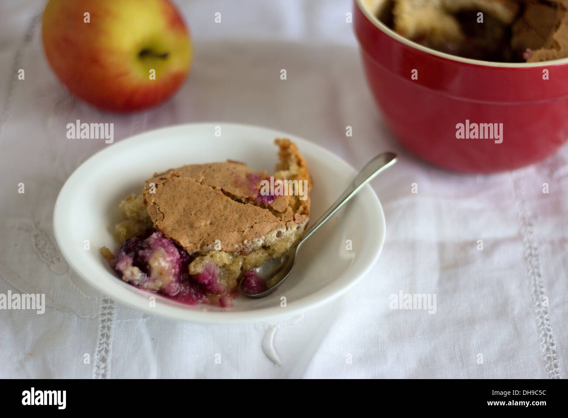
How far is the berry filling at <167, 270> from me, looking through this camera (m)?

0.346 metres from the camera.

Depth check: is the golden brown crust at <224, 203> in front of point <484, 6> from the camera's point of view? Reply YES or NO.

YES

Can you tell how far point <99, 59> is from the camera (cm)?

It's 43.8 centimetres away.

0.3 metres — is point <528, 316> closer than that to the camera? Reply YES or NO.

NO

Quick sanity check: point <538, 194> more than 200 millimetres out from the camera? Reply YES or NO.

YES

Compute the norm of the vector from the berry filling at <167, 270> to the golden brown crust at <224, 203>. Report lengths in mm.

Roughly 46 millimetres.

